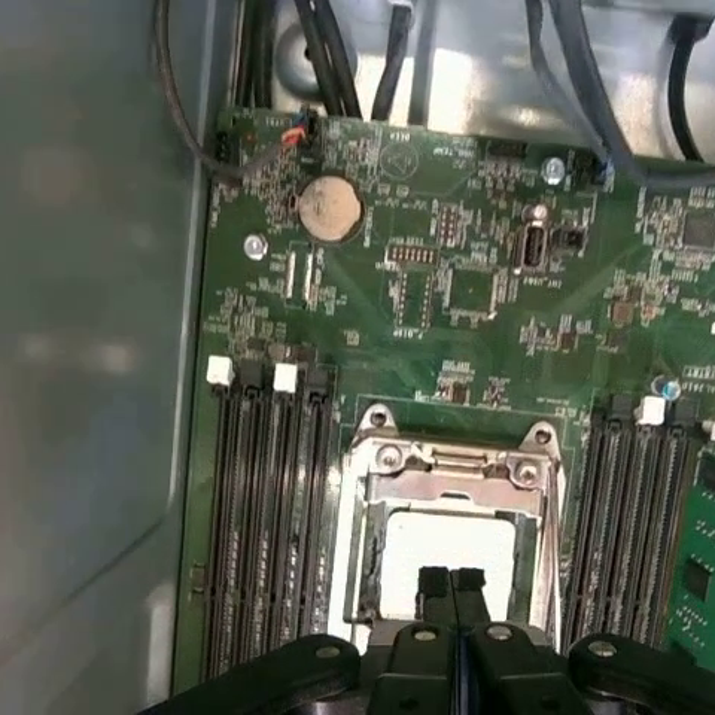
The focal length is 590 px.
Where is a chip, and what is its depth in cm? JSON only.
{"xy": [699, 234], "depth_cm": 19.6}
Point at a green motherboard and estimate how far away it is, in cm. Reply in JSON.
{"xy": [477, 286], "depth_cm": 19.6}
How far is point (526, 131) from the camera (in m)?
0.20
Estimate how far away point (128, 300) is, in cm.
15.2
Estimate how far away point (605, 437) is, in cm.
19.6
